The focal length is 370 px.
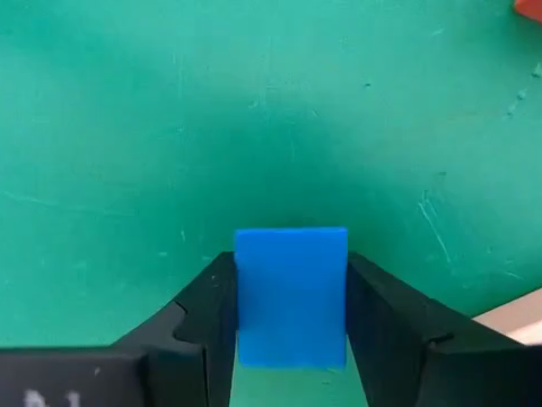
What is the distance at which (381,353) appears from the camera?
7.5 cm

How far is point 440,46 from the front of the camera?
0.337 feet

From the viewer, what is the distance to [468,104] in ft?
0.35

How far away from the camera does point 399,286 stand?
0.08 metres

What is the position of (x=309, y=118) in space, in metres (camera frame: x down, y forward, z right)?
(-0.025, 0.106, 0.011)

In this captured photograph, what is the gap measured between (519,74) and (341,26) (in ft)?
0.17

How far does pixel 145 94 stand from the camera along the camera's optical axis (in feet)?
0.35

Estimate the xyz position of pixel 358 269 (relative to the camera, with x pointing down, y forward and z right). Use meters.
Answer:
(0.016, 0.089, 0.021)

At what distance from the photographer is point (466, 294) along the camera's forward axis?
0.11 m

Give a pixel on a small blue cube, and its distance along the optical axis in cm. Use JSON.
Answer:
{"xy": [290, 287], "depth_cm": 9.4}

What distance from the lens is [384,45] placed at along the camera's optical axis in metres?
0.10

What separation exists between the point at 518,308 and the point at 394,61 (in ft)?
0.27

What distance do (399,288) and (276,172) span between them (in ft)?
0.16

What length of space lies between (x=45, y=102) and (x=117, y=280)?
0.196ft

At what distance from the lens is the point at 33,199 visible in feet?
0.37
